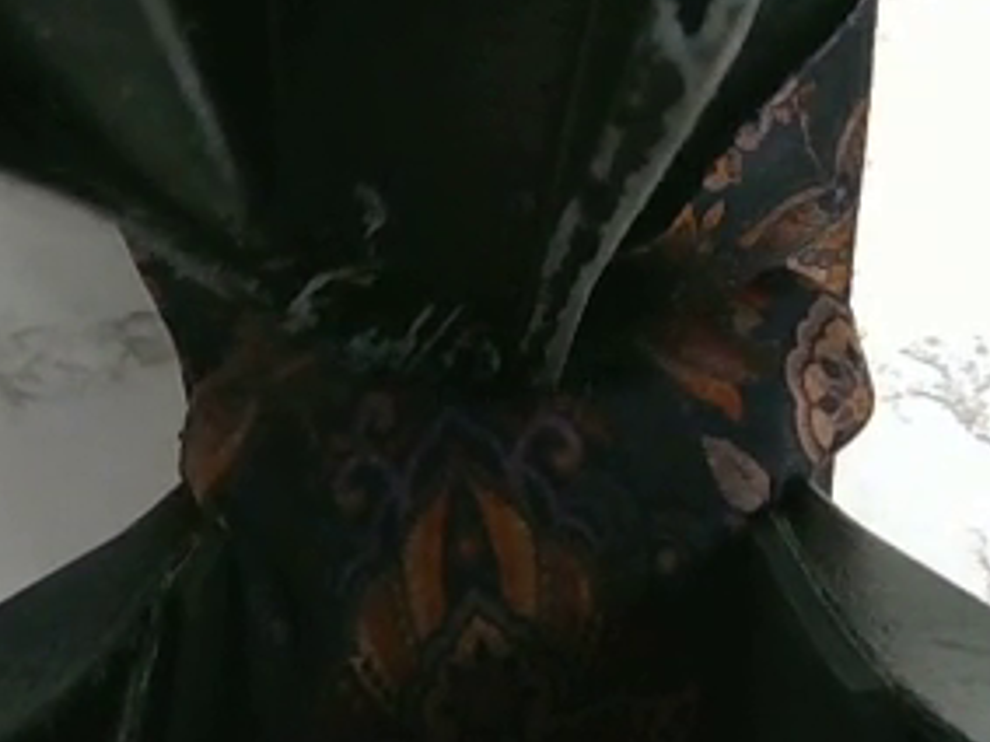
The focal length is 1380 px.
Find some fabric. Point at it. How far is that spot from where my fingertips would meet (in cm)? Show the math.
Where the fingertips would meet: pixel (495, 443), depth ≈ 14.9 cm
Fabric: pixel (484, 649), depth ≈ 10.4 cm
Ahead = object depth − fingertip depth = 10.4 − 14.9 = -4.5 cm
Right of the fingertips ≈ 0.0 cm
Down from the fingertips ≈ 1.0 cm
Straight-line distance = √(ahead² + right² + down²) = √((-4.5)² + 0.0² + 1.0²) = 4.6 cm
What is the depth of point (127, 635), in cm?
8.6
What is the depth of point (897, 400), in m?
0.17
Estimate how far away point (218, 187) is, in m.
0.08
